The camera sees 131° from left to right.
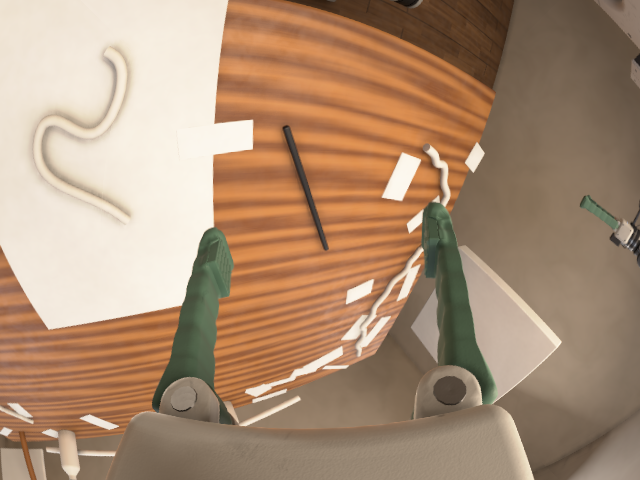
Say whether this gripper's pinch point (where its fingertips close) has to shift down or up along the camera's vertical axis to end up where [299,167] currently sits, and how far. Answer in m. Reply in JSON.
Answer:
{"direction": "up", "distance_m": 0.126}

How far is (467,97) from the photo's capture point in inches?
23.71

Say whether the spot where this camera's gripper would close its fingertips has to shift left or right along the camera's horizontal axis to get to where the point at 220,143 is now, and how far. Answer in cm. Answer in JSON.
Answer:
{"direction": "left", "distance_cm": 15.5}

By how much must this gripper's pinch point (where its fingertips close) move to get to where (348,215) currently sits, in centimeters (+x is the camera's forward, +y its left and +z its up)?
(46.3, -6.4, 5.4)

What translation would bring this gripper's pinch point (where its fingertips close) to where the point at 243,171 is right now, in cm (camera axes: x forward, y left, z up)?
(27.1, 13.0, 11.2)

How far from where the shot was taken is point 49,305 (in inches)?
14.00

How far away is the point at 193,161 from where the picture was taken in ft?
1.28

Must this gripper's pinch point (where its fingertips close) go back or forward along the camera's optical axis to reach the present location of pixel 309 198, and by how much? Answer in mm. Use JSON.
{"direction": "forward", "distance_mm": 361}

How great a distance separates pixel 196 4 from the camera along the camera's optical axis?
0.820ft

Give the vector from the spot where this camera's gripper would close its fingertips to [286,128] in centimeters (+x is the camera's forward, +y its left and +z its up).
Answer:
(25.0, 5.6, 17.9)

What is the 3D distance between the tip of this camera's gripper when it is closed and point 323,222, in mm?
437

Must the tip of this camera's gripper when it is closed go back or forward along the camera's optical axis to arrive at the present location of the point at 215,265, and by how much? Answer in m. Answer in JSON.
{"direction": "back", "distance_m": 0.034}

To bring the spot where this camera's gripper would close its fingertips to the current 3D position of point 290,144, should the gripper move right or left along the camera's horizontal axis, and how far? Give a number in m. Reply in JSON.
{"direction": "left", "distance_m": 0.052}

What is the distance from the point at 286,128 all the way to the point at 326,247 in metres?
0.30

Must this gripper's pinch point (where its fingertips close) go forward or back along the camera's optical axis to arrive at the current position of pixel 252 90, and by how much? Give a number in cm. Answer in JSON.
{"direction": "forward", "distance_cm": 19.5}

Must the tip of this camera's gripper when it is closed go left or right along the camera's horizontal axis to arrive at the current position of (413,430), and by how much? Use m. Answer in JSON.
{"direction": "right", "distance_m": 0.017}

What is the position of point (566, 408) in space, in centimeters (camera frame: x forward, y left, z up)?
(137.4, -206.6, -141.2)

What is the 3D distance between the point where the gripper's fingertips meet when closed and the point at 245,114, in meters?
0.31
